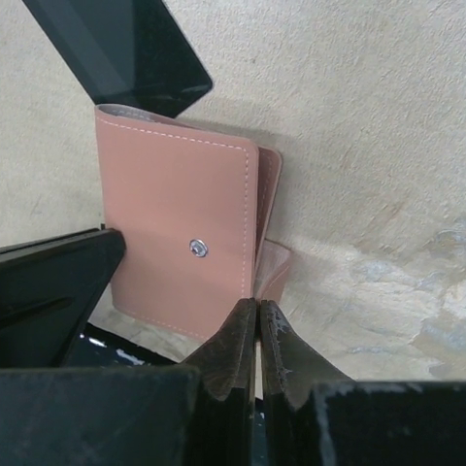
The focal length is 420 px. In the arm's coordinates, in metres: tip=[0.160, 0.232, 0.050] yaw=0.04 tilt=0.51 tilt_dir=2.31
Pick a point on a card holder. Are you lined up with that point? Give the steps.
Card holder: pixel (189, 179)
Going straight down, the gripper lands at: (293, 259)
Offset right in the picture ≈ -0.037 m
Offset up in the picture ≈ 0.039 m
Picture right, in the arm's axes = (cos(yaw), sin(yaw)) = (cos(0.04), sin(0.04)) = (0.999, 0.040)
Picture up, in the arm's axes = (-sin(yaw), cos(yaw)) = (-0.040, 0.999)
Move = offset right × picture right + offset up × picture up = -0.037 × (0.999, 0.040) + 0.039 × (-0.040, 0.999) = (-0.039, 0.037) m
New position = tip + move = (0.160, 0.232) + (-0.039, 0.037) = (0.121, 0.269) m
Length of the move = √((-0.039)² + 0.037²) = 0.054 m
Lined up (within 0.02 m)? 0.054 ≥ 0.02, so no
